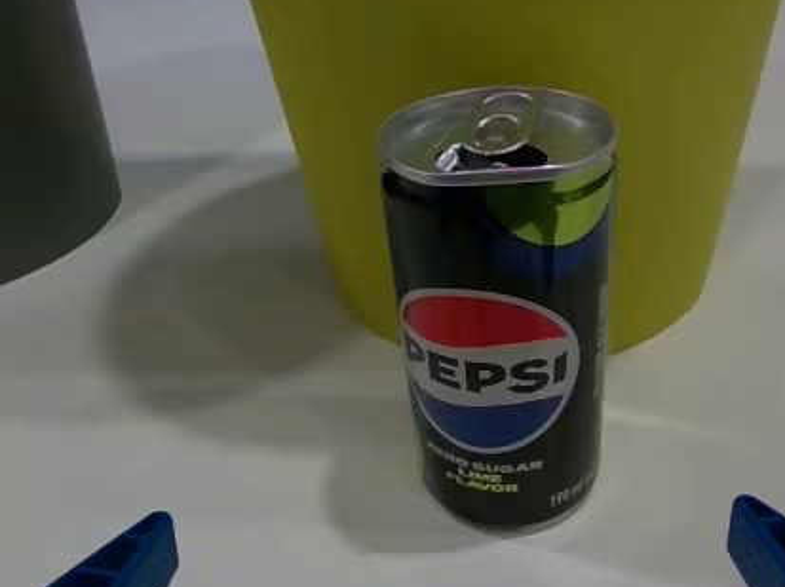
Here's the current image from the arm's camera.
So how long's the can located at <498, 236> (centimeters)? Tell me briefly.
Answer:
The object referred to as the can located at <498, 236> is roughly 11.1 centimeters long.
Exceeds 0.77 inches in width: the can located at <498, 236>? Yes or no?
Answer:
yes
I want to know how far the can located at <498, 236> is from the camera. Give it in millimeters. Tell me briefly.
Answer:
The range from the camera to the can located at <498, 236> is 147 millimeters.
